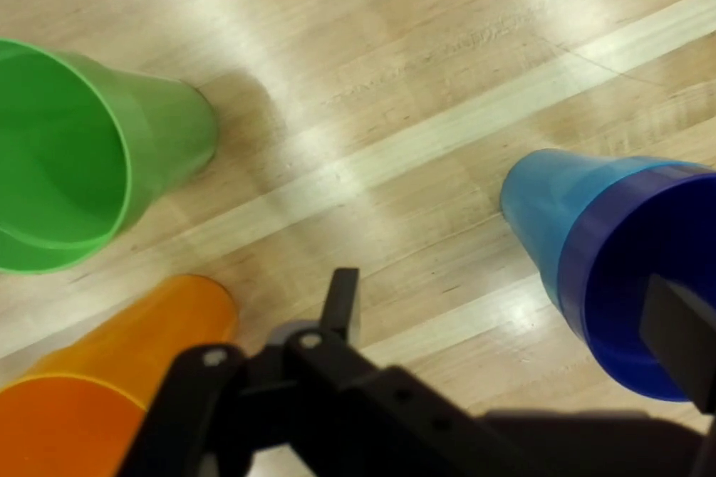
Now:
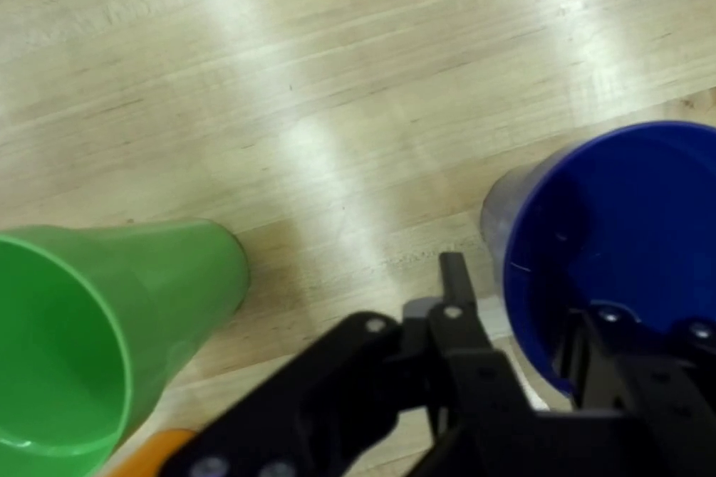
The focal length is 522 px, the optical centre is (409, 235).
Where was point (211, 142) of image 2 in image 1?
out of view
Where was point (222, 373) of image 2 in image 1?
[210, 219]
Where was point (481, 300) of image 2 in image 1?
[430, 118]
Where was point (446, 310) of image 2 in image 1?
on the gripper
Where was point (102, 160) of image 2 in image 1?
[56, 31]
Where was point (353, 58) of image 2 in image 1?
out of view
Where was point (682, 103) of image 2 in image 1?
out of view
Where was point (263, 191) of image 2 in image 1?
[215, 41]
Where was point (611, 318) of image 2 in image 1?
on the gripper
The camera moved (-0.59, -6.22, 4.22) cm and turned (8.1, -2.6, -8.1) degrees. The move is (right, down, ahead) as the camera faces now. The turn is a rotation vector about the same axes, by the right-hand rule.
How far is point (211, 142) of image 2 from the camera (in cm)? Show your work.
In image 1: out of view, so can't triangulate
Depth by eye ≈ 29.9 cm
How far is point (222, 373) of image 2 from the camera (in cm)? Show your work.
In image 1: (210, 219)
Lens distortion: small
With the camera's turn undone = (210, 219) rotated by (-8.1, 2.6, 8.1) degrees = (235, 267)
Parallax in y = 267 - 373 = -106 px
Pixels from centre = 267 - 235 = 32 px
Depth = (focal length × move down - pixels from centre × move ahead) / parallax = (522 × (-6.22) - 32 × 4.22) / (-106) = (-3246.84 - 135.04) / (-106) = -3381.88 / (-106) = 31.9 cm
